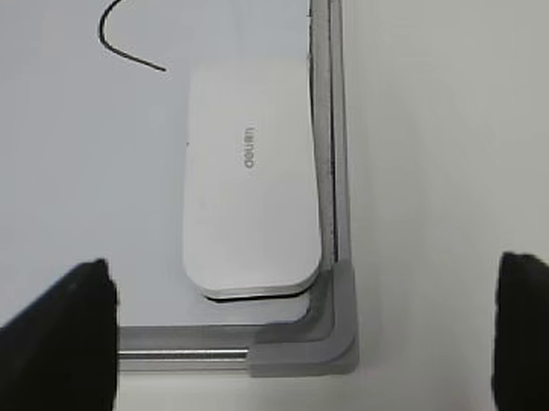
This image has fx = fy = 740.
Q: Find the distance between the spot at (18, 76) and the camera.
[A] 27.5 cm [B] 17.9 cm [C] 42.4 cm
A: C
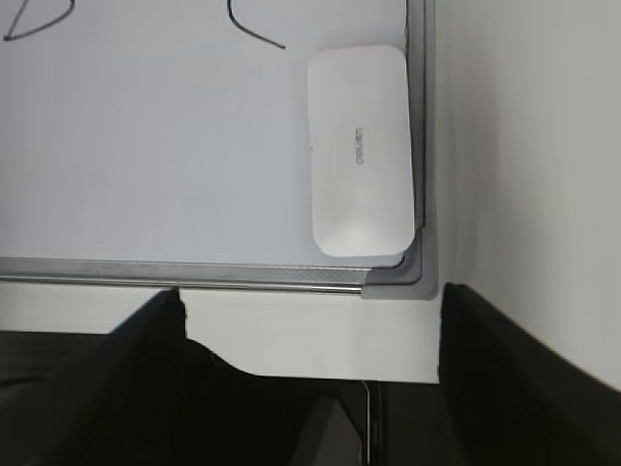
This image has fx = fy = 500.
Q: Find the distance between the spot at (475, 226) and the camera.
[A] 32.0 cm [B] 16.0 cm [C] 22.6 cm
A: A
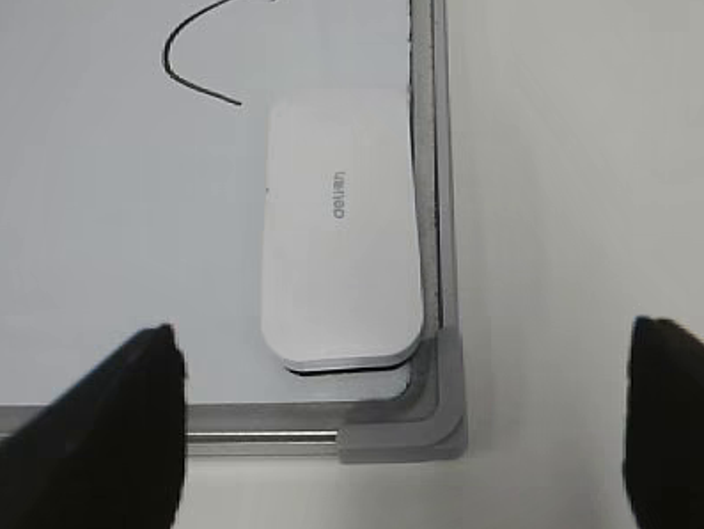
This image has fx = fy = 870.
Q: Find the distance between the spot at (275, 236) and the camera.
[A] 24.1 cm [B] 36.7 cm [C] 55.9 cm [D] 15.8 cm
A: B
